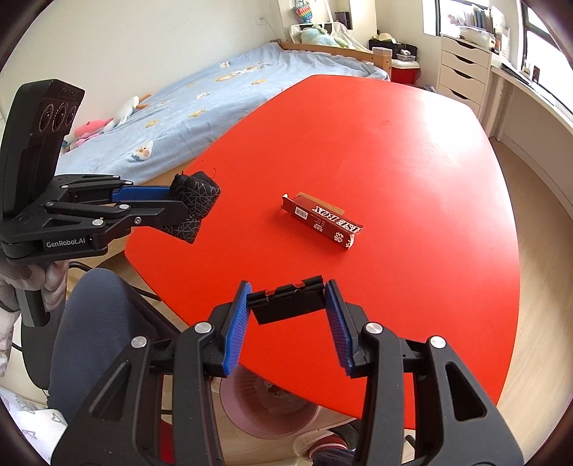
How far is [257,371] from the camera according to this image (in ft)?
0.521

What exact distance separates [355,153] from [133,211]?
0.959 feet

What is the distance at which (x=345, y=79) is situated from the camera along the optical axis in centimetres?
52.9

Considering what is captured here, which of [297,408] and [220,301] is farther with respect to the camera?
[297,408]

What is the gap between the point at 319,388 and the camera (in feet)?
0.470

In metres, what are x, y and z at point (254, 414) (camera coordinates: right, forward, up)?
(-0.076, 0.388, -0.434)

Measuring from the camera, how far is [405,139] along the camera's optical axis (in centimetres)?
31.0

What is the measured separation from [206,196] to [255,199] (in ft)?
0.407

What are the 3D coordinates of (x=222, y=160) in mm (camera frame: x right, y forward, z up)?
(-106, 345, 120)

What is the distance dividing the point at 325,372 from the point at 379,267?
4.31 inches

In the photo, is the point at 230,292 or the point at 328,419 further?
the point at 328,419

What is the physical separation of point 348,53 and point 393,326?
116.6 centimetres

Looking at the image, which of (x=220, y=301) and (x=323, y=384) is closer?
(x=323, y=384)

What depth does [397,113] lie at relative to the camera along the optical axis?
1.210ft

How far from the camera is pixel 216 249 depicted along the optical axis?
24.0 centimetres

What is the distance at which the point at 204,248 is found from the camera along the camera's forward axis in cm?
24.4

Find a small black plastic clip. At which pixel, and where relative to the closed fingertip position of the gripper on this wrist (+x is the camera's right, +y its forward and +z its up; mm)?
(287, 299), offset (-1, -20, 2)

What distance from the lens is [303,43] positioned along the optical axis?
1.055m
